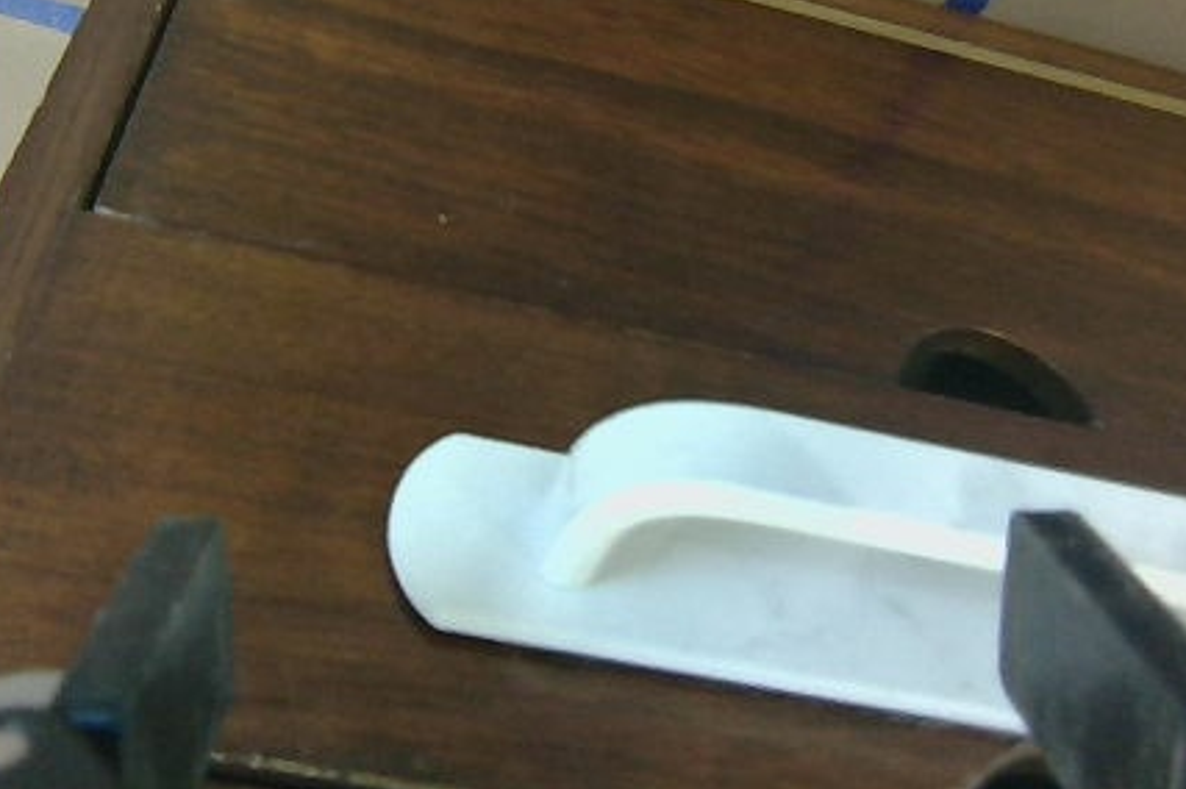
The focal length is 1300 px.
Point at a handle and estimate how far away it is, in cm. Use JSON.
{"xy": [834, 562], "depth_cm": 18.7}
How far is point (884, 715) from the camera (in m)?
0.181
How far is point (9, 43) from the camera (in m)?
0.341
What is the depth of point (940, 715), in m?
0.181
